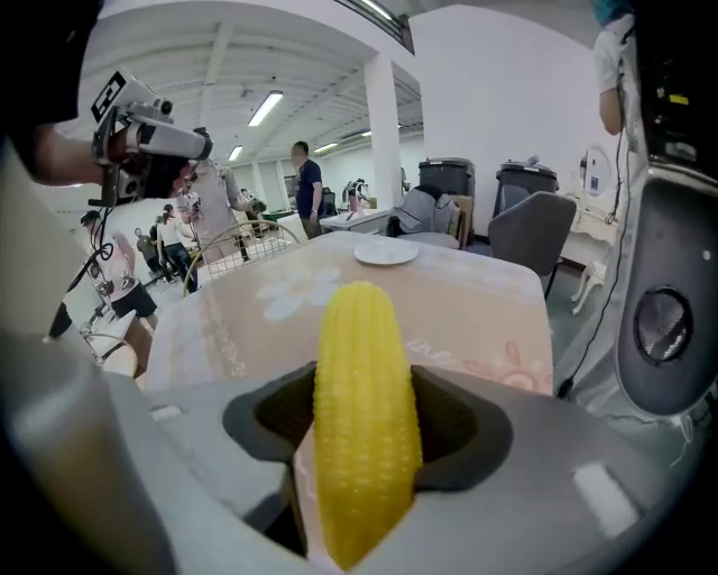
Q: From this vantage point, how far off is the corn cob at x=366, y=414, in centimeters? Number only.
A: 6.3
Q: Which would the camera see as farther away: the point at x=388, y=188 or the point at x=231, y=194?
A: point at x=388, y=188
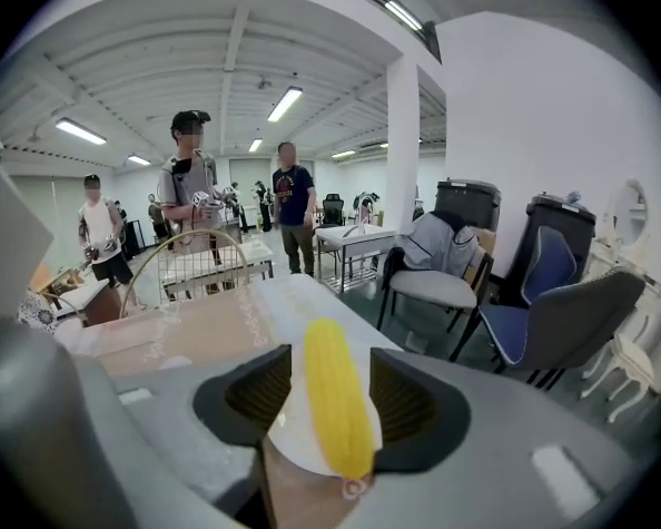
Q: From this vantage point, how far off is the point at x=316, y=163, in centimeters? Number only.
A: 545.9
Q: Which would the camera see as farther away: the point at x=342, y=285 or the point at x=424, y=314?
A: point at x=342, y=285
